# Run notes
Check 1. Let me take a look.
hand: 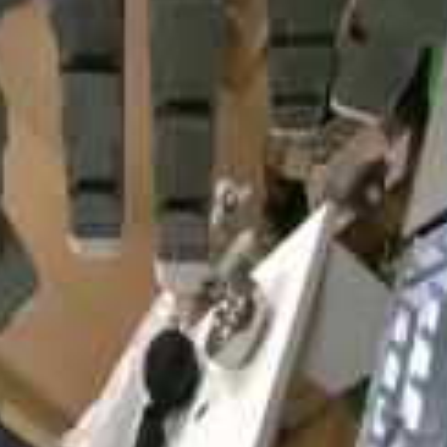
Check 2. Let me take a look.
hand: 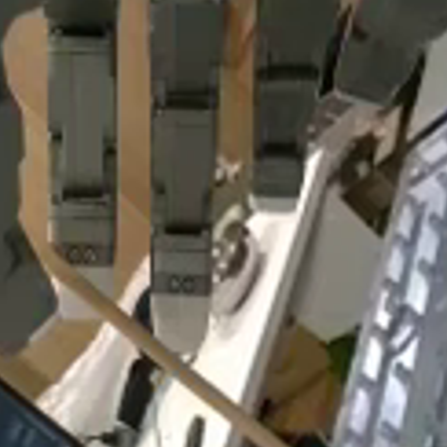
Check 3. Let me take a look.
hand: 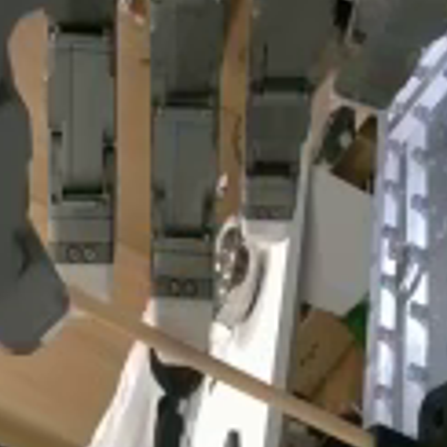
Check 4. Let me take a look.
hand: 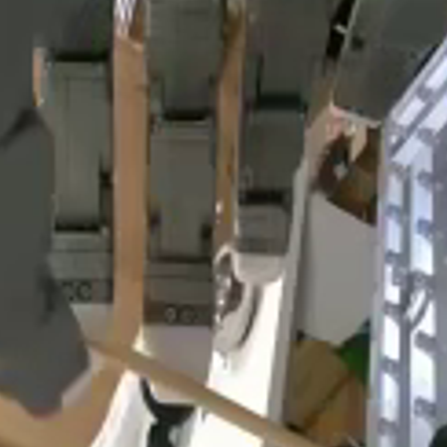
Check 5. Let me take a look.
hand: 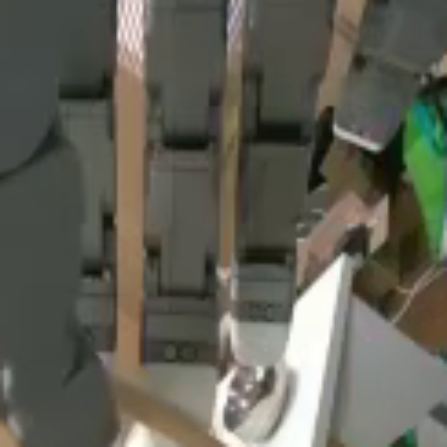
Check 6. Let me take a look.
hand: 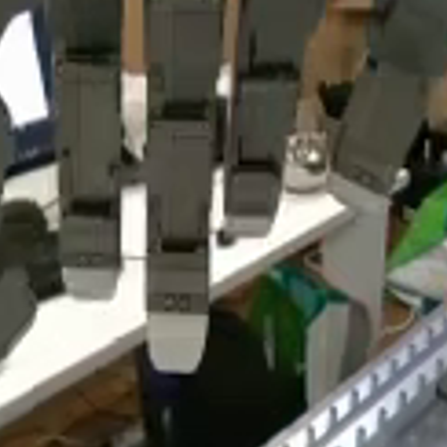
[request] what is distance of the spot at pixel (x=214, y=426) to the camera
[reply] The depth is 3.4 feet.
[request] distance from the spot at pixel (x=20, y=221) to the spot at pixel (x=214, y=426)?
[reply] The distance is about 1.6 feet.
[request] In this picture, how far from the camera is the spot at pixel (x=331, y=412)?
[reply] It's roughly 1.3 feet from the lens.
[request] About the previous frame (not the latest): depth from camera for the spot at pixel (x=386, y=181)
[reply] 7.7 feet, roughly.
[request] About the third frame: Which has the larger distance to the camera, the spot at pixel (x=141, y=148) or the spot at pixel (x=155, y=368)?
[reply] Farther: the spot at pixel (x=141, y=148)
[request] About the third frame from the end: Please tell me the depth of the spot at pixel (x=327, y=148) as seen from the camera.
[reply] Maybe 7.1 feet.
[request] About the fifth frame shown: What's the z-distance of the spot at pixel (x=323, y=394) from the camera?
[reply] 2.0 feet from the camera.
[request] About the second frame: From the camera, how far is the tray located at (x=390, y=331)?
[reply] The depth is 0.9 feet.
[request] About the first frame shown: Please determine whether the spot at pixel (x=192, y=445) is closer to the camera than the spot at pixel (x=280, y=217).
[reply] yep
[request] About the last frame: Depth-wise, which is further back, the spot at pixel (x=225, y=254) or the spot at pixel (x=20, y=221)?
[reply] Probably the spot at pixel (x=20, y=221).
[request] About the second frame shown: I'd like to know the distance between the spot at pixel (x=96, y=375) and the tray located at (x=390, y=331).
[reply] The distance is about 2.4 feet.
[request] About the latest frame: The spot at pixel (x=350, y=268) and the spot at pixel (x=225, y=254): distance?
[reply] My estimate is 1.0 feet.
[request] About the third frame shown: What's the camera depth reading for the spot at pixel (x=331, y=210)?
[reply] The camera is 2.4 feet from the spot at pixel (x=331, y=210).
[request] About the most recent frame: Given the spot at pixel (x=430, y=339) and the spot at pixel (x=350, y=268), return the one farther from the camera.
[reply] The farther one is the spot at pixel (x=350, y=268).
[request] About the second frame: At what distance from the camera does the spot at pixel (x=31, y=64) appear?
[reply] I'd say 8.8 feet.
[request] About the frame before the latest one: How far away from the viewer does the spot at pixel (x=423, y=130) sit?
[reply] Depth: 5.7 feet.
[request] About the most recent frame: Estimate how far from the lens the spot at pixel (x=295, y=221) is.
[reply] Maybe 2.7 feet.
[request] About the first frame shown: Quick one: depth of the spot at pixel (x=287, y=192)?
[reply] 10.8 feet or so.
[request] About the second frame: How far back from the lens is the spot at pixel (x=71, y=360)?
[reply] The spot at pixel (x=71, y=360) sits about 7.8 feet away.
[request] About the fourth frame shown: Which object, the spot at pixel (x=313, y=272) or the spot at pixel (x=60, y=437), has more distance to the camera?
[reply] The spot at pixel (x=60, y=437), by depth.
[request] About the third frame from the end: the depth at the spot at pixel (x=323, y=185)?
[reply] It's roughly 6.9 feet from the lens.
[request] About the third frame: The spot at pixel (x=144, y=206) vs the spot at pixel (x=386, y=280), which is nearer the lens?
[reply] The nearer one is the spot at pixel (x=386, y=280).
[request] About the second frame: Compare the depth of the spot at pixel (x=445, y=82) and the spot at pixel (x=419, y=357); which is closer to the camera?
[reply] Closer: the spot at pixel (x=419, y=357)
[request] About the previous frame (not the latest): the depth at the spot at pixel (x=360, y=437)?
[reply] Its depth is about 2.1 feet.
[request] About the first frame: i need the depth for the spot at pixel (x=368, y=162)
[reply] Its depth is about 6.9 feet.
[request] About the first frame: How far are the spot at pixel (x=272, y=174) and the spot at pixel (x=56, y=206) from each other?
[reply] It's about 4.8 feet.
